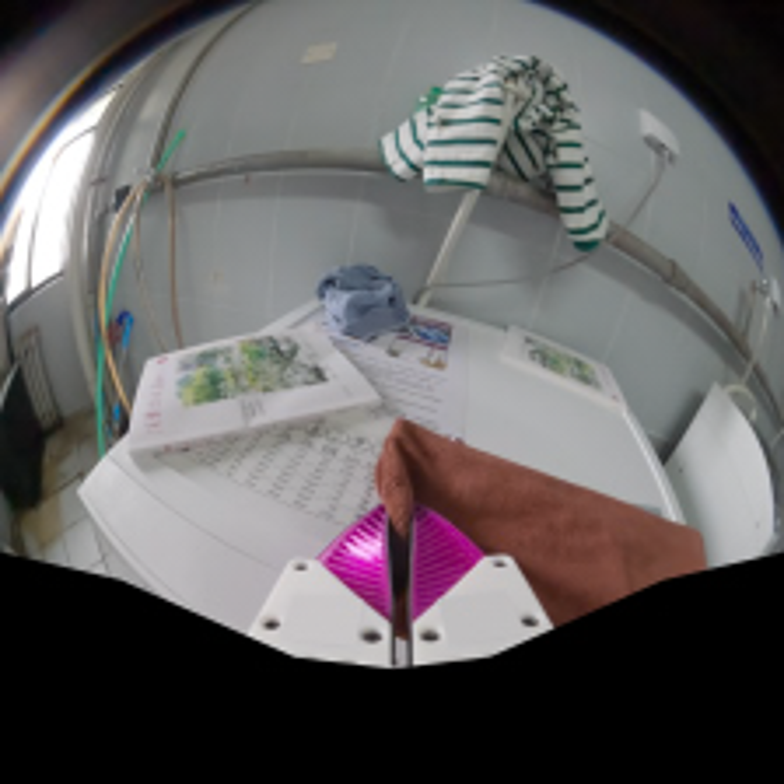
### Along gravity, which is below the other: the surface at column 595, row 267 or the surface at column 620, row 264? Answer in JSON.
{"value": "surface at column 595, row 267"}

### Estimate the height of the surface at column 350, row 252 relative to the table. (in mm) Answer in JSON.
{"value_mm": 74}

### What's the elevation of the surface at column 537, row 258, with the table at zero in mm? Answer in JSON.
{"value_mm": 162}

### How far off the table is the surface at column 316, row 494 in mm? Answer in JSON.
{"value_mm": 0}

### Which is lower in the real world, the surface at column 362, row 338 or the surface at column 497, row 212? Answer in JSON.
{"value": "surface at column 362, row 338"}

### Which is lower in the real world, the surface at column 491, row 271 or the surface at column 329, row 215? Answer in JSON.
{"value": "surface at column 491, row 271"}

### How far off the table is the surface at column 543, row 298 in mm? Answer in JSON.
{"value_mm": 89}

